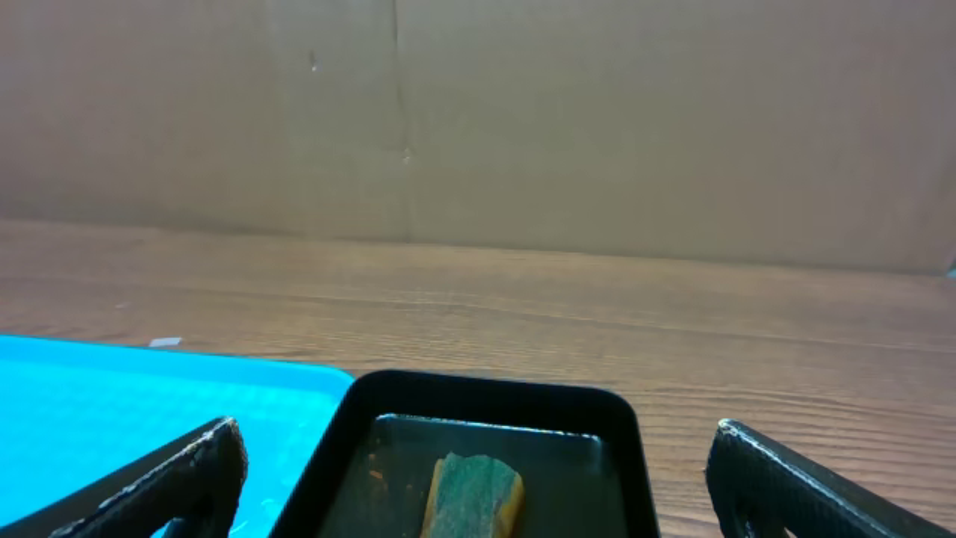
<question>Is the tool tip left of the black tray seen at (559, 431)? Answer yes or no.</question>
<answer>yes</answer>
<question>How far must I push the gripper forward so the fingertips line up with the black tray, in centimeters? No need to be exact.</question>
<answer>19 centimeters</answer>
